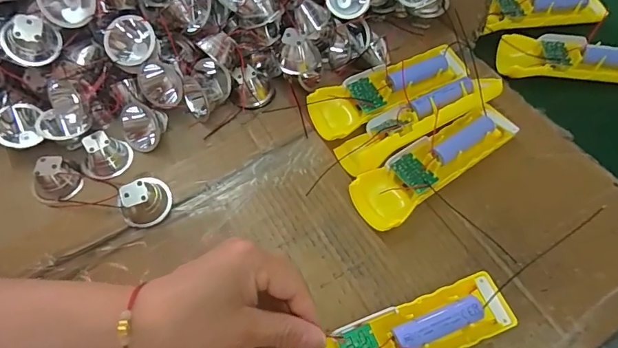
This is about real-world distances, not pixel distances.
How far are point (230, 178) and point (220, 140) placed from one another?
4.0cm

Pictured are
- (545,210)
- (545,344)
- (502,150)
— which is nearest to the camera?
(545,344)

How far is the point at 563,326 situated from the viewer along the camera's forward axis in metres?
0.29

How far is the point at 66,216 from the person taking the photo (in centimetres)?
33.9

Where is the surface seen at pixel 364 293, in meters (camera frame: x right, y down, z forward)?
(0.043, 0.092, 0.321)

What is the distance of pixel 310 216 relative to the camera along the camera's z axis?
35.3cm

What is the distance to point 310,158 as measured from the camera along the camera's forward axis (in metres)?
0.38

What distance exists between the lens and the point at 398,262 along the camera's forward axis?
331mm

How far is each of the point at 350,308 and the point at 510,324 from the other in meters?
0.11

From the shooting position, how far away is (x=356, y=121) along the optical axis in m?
0.38

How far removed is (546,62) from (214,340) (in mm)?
379

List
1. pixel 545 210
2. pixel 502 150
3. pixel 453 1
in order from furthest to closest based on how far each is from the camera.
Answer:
pixel 453 1 → pixel 502 150 → pixel 545 210

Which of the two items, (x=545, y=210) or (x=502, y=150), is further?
(x=502, y=150)

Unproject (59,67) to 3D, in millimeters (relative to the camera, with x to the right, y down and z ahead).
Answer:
(-214, -92, 359)

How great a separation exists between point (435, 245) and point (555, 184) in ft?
0.37

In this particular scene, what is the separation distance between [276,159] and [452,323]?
197 mm

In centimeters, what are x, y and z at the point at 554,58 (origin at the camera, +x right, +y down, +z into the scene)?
(23.3, -11.0, 39.8)

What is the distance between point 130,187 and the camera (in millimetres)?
330

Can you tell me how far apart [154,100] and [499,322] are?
1.071 ft

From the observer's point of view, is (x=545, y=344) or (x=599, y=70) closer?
(x=545, y=344)

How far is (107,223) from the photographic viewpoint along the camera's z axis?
1.122 ft

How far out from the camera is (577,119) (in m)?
0.43

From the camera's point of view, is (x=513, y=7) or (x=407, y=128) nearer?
(x=407, y=128)
